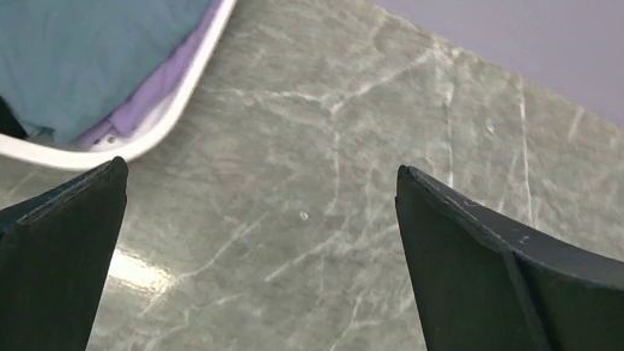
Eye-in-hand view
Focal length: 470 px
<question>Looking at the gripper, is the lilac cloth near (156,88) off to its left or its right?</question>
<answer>Left</answer>
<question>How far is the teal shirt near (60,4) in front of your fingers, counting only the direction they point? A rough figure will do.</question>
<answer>0.23 meters</answer>
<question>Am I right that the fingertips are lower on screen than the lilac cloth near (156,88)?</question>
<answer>Yes</answer>
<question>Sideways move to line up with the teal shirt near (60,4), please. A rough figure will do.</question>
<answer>Left by 0.18 meters</answer>
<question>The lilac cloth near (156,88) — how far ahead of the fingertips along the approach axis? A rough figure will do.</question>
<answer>0.19 meters</answer>
